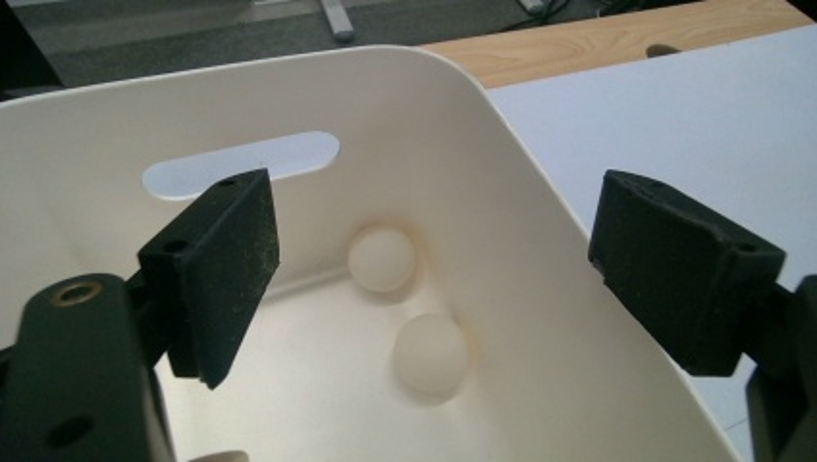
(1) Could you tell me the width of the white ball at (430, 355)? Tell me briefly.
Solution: Measured across, the white ball at (430, 355) comes to 42 millimeters.
